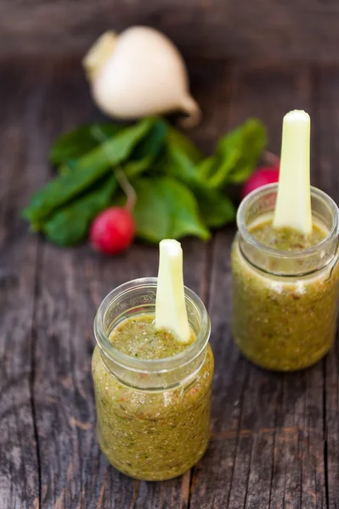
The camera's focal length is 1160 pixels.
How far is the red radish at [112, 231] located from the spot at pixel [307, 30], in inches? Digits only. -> 10.8
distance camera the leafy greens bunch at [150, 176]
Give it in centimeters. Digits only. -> 88.2
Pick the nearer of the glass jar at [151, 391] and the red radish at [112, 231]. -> glass jar
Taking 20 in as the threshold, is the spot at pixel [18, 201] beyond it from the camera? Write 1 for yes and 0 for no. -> 1
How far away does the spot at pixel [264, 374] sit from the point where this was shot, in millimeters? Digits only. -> 768
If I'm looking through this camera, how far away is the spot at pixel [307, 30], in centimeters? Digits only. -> 97.6
